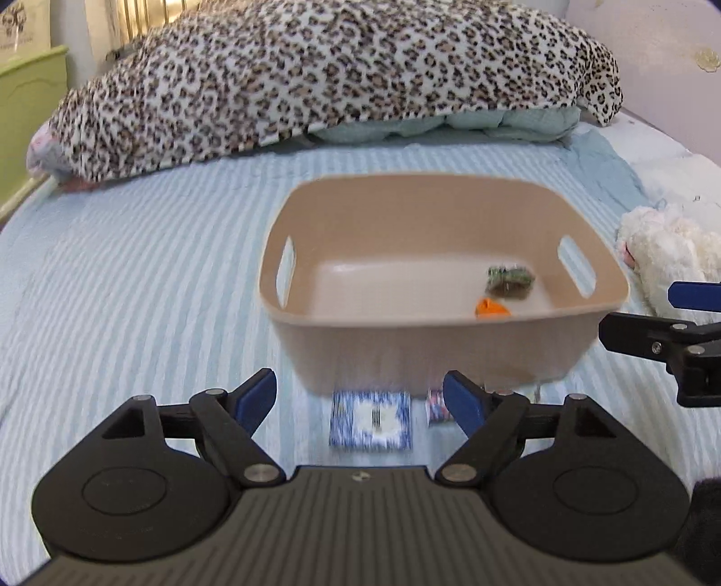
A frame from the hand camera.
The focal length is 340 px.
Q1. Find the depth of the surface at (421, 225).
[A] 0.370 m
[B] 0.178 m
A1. A

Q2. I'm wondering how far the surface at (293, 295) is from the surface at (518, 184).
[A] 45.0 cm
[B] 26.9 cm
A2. B

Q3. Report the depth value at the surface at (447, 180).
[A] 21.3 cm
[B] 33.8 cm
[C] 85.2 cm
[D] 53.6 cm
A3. B

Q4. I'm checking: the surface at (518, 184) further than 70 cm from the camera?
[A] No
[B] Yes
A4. A

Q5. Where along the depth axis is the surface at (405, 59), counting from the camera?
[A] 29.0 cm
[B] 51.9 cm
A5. B

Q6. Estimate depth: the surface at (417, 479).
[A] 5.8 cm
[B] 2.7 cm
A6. A

